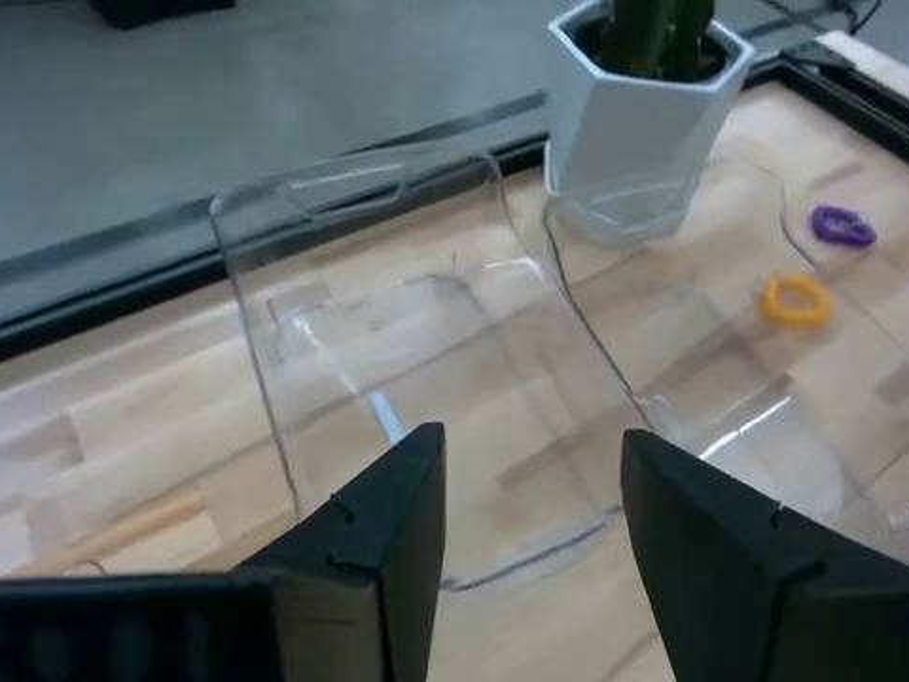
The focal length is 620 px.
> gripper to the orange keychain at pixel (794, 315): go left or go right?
The orange keychain at pixel (794, 315)? right.
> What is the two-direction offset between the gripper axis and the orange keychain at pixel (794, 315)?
It's 221 mm to the right and 79 mm down.
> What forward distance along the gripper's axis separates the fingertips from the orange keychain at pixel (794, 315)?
The orange keychain at pixel (794, 315): 346 mm.
